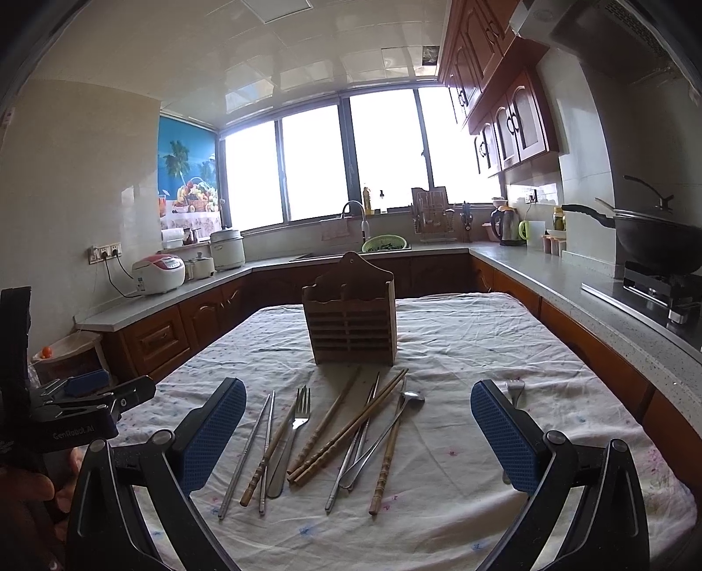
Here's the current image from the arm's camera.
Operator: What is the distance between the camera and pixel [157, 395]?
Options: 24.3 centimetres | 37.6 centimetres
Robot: 37.6 centimetres
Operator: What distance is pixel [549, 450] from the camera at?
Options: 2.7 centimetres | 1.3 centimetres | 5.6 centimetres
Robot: 5.6 centimetres
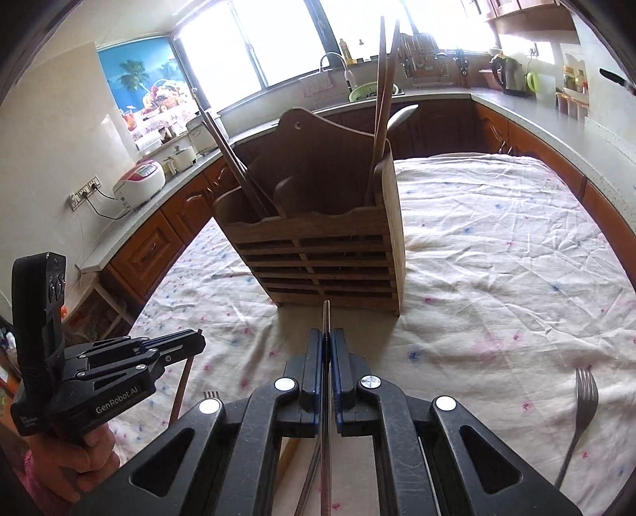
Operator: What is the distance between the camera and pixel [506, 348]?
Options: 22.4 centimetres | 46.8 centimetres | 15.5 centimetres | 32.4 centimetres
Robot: 15.5 centimetres
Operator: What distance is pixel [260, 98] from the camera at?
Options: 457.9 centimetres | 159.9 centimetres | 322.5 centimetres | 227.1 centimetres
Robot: 159.9 centimetres
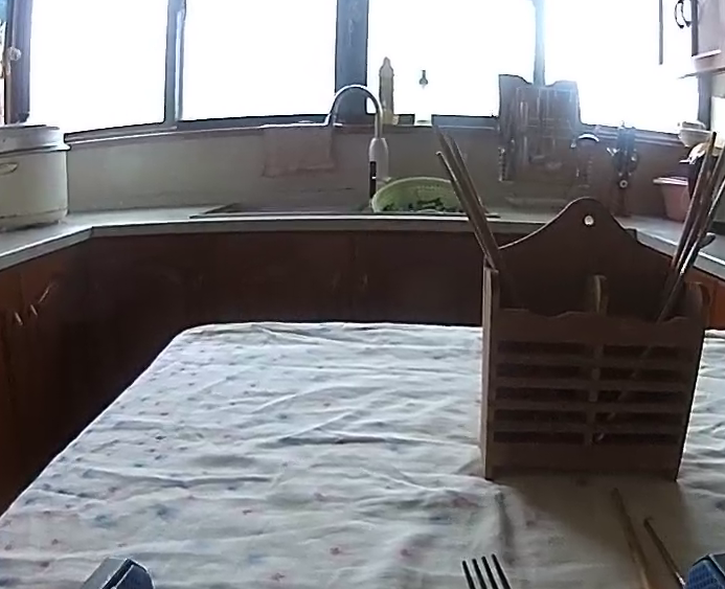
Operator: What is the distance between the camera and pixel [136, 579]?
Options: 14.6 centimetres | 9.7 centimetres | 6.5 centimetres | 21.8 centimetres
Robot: 9.7 centimetres
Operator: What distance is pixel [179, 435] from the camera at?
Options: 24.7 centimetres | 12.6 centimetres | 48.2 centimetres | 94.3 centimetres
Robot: 48.2 centimetres
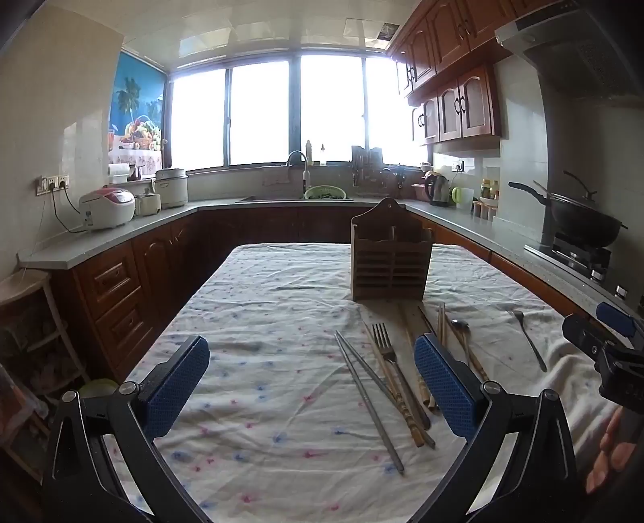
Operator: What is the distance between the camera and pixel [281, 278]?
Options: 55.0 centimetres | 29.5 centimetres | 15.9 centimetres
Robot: 55.0 centimetres
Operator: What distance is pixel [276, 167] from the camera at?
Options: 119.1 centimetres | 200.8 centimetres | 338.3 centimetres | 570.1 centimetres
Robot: 200.8 centimetres
